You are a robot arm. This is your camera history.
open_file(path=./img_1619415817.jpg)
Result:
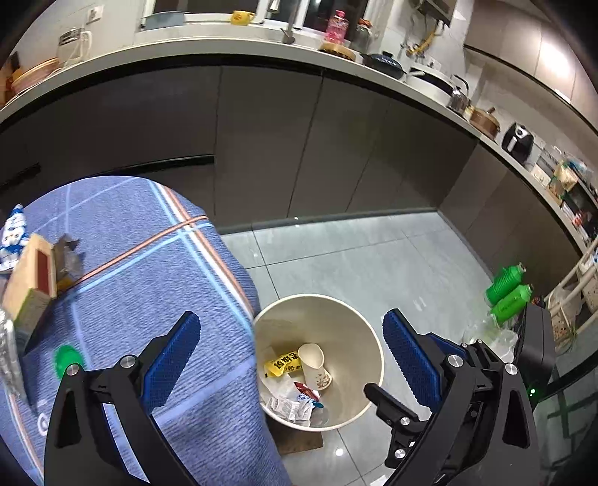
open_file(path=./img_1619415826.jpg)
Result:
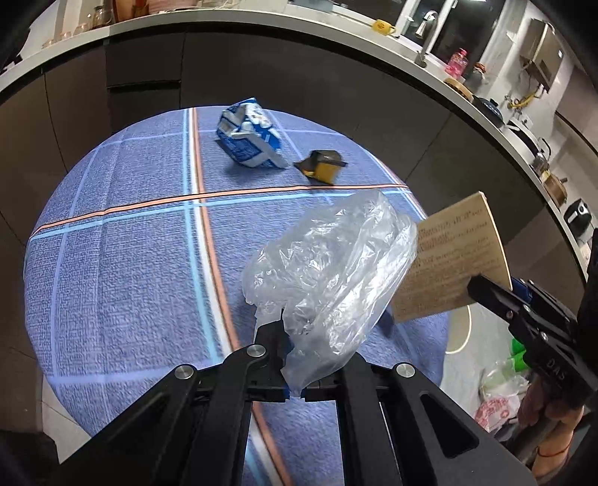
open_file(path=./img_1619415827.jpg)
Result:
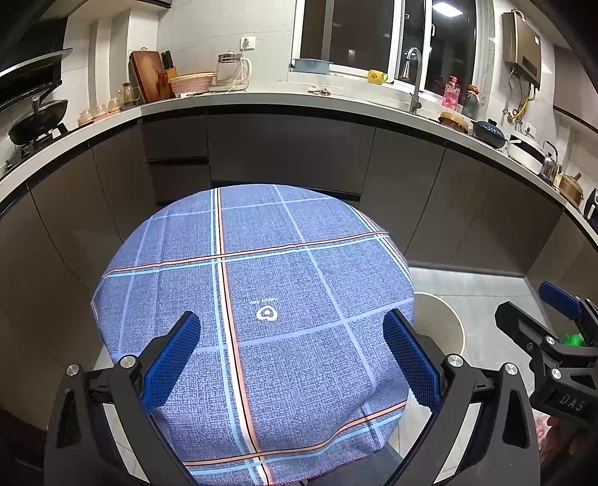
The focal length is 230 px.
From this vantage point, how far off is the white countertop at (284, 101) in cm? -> ~71.7 cm.
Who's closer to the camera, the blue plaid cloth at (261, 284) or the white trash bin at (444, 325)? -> The blue plaid cloth.
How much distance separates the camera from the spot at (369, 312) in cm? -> ~30.9 cm.
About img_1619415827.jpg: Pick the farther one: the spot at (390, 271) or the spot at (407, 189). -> The spot at (407, 189).
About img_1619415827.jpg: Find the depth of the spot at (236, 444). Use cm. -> ~17.4 cm.
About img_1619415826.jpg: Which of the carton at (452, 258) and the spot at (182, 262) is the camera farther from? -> The spot at (182, 262).
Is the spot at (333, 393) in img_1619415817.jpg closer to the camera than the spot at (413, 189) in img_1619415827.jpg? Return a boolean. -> True
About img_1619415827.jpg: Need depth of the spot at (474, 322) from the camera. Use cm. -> ~92.1 cm.
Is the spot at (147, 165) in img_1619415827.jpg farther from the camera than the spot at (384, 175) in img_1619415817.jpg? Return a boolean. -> False
